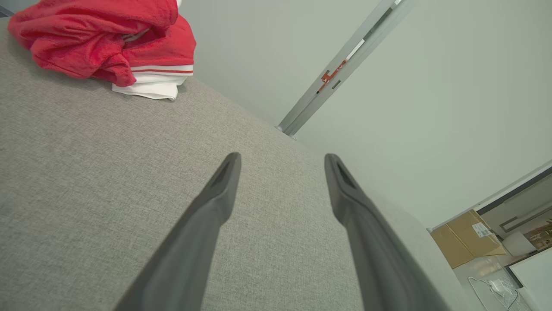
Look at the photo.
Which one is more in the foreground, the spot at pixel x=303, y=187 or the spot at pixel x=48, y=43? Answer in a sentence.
Of the spot at pixel x=303, y=187 and the spot at pixel x=48, y=43, nearest the camera position is the spot at pixel x=48, y=43.
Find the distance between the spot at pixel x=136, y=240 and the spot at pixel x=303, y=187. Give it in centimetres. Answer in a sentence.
The direct distance between the spot at pixel x=136, y=240 and the spot at pixel x=303, y=187 works out to 25 cm.
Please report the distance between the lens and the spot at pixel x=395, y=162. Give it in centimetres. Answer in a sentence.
From the lens, the spot at pixel x=395, y=162 is about 87 cm away.
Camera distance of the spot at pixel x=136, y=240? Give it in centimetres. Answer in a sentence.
The camera is separated from the spot at pixel x=136, y=240 by 17 cm.
